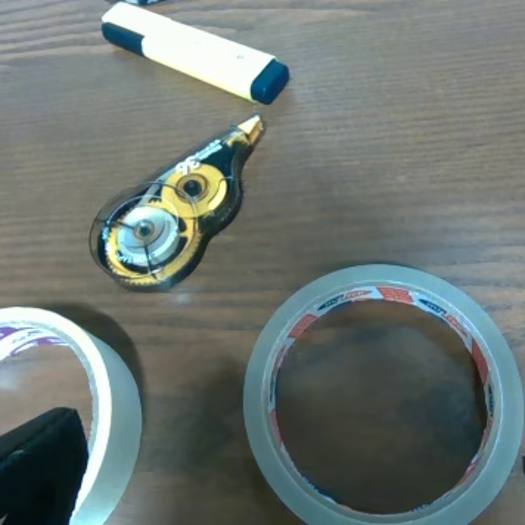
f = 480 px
Suppose the white tape roll gets towed away from the correction-tape dispenser. Which side of the white tape roll is at the back, right or left?
1: right
2: left
1
Consider two statements: the correction-tape dispenser is to the right of the white tape roll, and the correction-tape dispenser is to the left of the white tape roll. Which statement fails, the second claim or the first claim?
1: the first claim
2: the second claim
2
